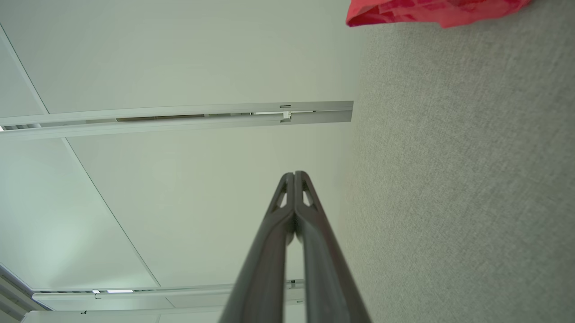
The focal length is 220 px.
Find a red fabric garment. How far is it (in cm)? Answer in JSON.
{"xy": [452, 12], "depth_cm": 13.3}
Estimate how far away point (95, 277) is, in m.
1.22
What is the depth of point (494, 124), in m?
0.13
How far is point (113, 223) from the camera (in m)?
1.01
